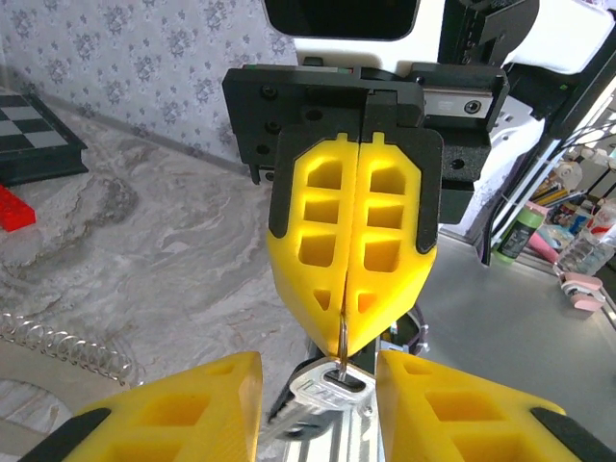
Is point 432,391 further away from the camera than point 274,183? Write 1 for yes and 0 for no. 0
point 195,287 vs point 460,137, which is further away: Point 195,287.
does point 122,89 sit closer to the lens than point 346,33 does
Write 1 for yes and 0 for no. 0
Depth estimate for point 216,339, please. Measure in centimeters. 41.1 cm.
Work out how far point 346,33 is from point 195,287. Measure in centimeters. 39.6 cm.
